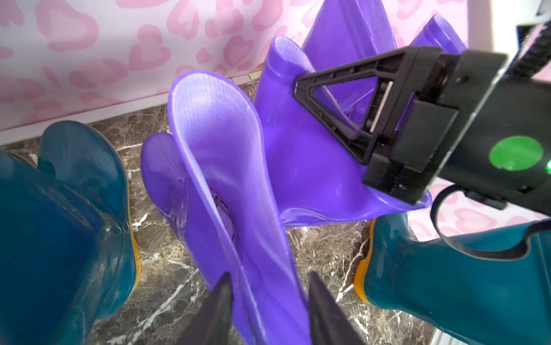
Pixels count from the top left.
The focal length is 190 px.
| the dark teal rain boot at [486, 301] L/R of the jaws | right |
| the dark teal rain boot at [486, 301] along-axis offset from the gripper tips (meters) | 0.08 |
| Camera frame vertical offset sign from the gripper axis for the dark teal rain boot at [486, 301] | down |
